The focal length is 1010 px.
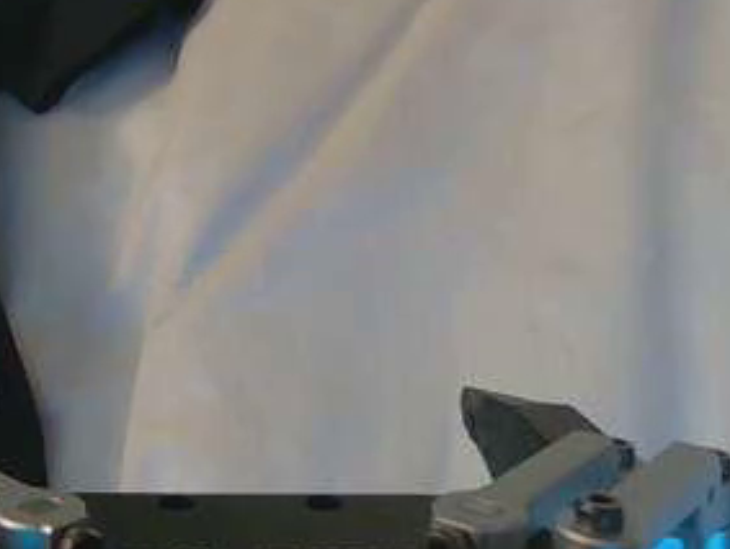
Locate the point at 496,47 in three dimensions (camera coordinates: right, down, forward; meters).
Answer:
(0.045, -0.080, 0.364)

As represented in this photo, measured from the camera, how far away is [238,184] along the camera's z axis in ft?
1.177

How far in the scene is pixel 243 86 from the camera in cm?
39.2

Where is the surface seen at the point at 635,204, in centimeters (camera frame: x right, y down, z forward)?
(7.6, -2.1, 31.0)

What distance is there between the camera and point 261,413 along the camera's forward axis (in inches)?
11.81

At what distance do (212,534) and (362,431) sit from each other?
0.154 m

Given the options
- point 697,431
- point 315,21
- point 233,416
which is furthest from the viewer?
point 315,21

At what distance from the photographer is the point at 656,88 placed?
1.091 feet

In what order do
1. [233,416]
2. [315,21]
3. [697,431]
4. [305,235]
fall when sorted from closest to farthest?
[697,431]
[233,416]
[305,235]
[315,21]

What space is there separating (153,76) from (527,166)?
0.562 ft

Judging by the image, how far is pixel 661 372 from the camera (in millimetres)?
280

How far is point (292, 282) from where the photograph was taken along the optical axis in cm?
32.6

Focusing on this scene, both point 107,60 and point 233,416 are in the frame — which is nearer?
point 233,416

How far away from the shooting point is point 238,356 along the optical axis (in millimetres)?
314

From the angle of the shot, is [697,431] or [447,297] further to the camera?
[447,297]

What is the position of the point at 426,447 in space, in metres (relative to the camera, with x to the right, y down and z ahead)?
(0.015, 0.046, 0.285)

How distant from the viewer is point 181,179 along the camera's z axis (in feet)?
1.211

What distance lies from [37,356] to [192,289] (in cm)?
6.0

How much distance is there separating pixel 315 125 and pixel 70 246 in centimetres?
10.2

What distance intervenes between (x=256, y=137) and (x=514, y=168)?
0.317 feet

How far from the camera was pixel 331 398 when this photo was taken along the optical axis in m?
0.299

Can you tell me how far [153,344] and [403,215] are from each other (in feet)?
0.298

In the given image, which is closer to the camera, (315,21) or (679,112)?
(679,112)
